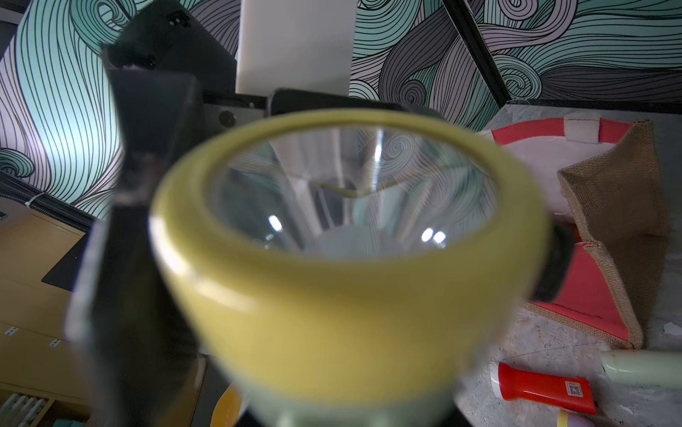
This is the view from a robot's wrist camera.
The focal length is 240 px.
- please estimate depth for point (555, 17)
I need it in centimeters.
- approximately 50.0 centimetres
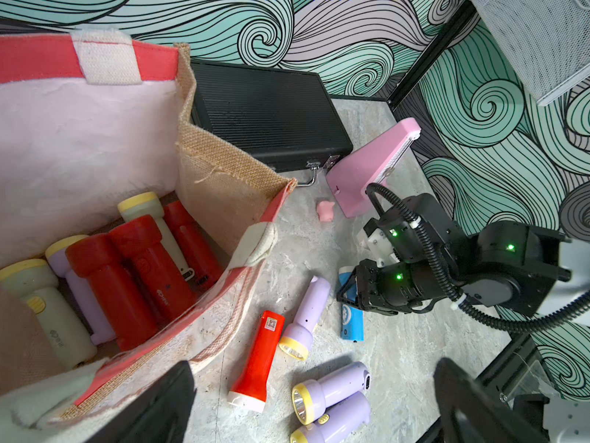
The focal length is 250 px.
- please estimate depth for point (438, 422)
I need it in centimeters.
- approximately 42.1 centimetres
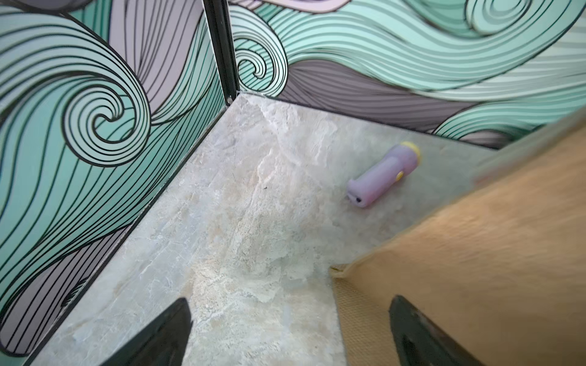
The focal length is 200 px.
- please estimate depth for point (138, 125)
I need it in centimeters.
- approximately 29.5 centimetres
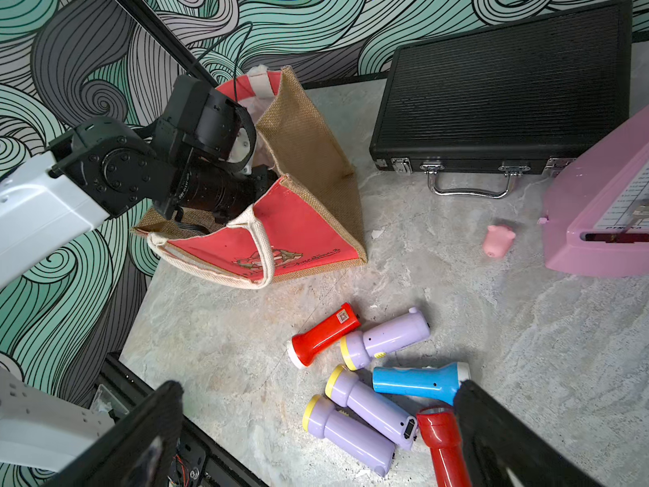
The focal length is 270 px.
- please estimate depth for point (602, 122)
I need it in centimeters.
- approximately 32.9 centimetres
